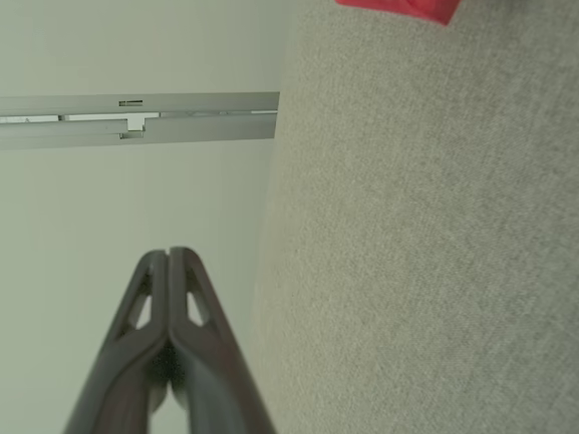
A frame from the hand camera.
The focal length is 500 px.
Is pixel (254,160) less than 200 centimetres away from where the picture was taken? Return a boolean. True
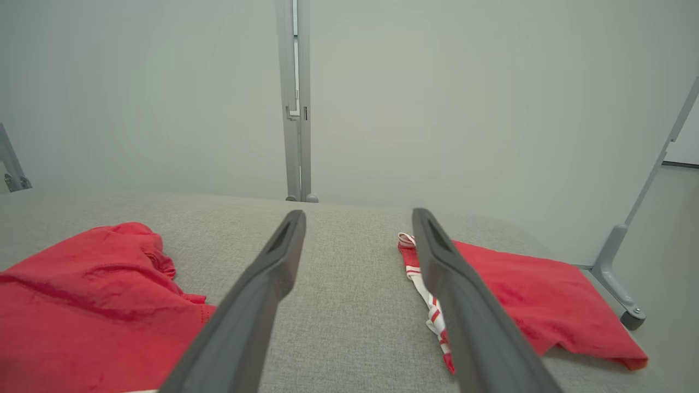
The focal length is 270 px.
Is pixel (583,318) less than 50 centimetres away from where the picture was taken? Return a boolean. True
